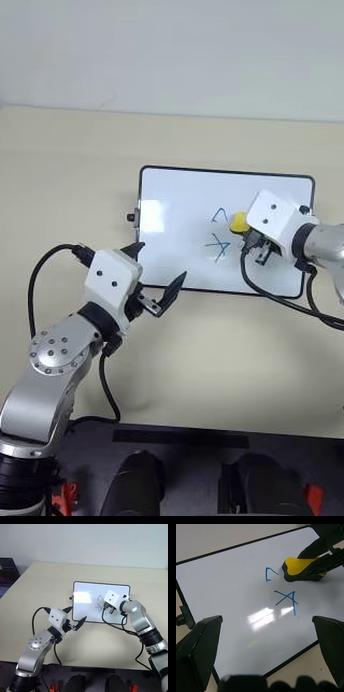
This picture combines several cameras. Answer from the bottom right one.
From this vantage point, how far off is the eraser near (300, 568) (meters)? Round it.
0.22 meters.
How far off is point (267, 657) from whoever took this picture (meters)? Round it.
0.18 meters.
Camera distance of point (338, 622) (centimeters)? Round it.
8 centimeters.
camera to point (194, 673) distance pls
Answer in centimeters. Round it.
6 centimeters.
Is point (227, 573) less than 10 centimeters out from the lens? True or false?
False.
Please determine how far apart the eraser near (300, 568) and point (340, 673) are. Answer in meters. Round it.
0.17 meters.
